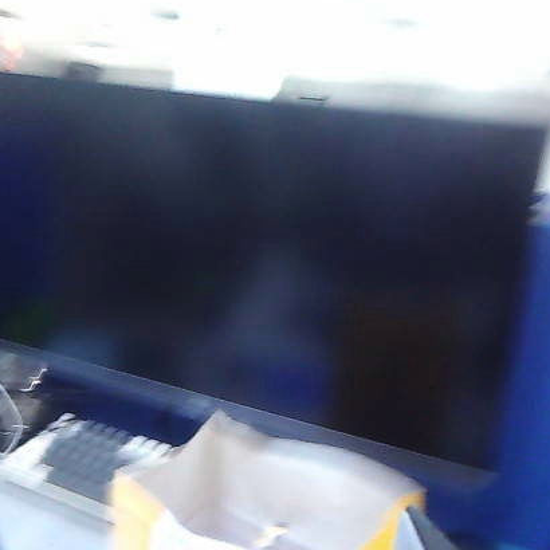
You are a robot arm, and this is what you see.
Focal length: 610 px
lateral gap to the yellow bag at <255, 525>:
right: 3 cm
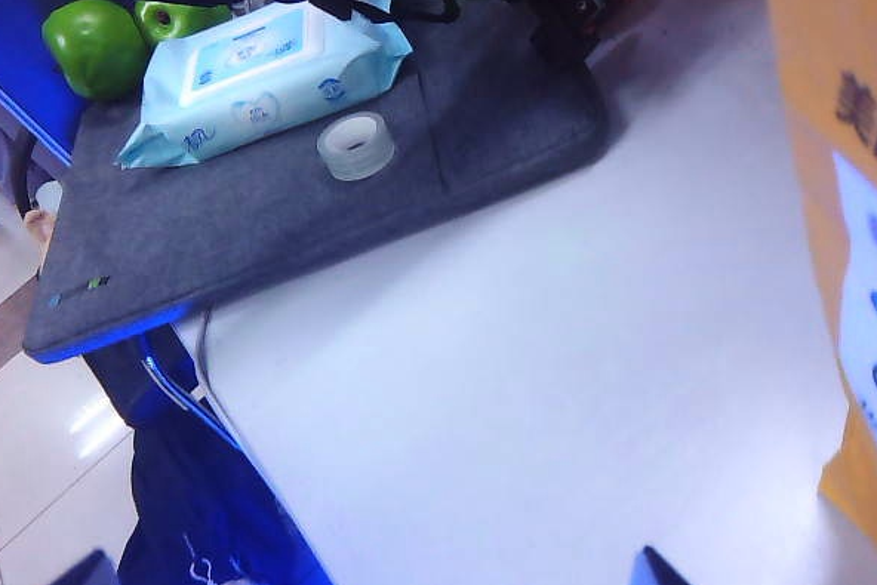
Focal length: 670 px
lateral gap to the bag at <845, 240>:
right: 8 cm
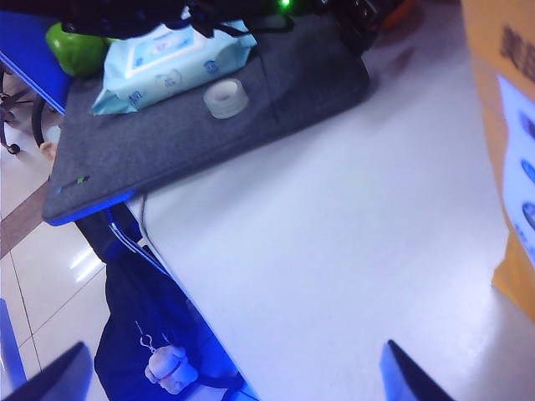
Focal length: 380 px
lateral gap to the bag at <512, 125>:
right: 7 cm
